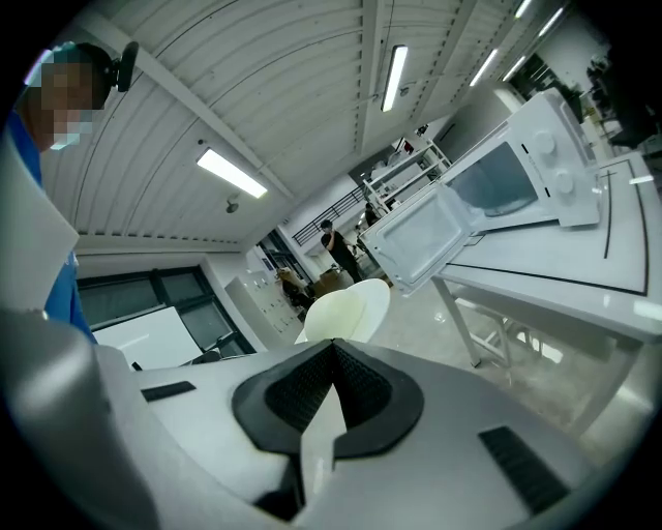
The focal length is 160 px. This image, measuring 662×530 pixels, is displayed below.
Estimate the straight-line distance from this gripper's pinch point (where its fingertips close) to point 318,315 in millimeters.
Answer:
86

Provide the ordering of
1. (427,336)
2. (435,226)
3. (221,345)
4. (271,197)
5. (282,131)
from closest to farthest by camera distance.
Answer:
(435,226) < (427,336) < (282,131) < (221,345) < (271,197)

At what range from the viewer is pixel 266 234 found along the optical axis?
3552mm

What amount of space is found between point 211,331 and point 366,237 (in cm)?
291.9

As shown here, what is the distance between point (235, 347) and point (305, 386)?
10.458 ft

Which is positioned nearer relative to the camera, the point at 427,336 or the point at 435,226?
the point at 435,226

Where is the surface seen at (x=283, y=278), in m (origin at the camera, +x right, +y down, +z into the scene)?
(-1.215, 0.397, 3.899)

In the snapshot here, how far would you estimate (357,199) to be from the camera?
4.43 metres

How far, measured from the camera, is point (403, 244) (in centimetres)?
45.5

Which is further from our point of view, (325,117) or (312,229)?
(312,229)

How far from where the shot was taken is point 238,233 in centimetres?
324.3

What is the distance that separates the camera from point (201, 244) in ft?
8.06

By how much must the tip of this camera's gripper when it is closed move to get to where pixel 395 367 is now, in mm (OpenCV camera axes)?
(38, -2, -42)

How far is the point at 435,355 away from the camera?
0.94m

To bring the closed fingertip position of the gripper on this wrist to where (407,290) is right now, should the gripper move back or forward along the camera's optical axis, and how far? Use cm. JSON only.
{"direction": "forward", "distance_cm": 34.0}

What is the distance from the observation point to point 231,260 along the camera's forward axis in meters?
3.17

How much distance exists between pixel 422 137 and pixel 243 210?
168.95 inches

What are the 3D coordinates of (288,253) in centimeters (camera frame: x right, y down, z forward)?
(-133.0, -32.1, 469.7)

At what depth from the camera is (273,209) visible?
10.997 feet

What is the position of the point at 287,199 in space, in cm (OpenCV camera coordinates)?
(-99.9, -145.0, 331.1)

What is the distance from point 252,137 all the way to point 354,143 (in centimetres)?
222.4

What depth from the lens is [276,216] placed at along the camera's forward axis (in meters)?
3.45

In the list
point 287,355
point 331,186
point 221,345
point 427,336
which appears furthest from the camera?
point 331,186

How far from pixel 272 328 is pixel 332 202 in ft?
12.29

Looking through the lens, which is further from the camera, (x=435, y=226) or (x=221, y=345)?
(x=221, y=345)

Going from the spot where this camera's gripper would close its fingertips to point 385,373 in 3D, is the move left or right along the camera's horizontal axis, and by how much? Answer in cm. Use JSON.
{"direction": "right", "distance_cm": 3.2}

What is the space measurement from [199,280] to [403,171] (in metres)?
4.73
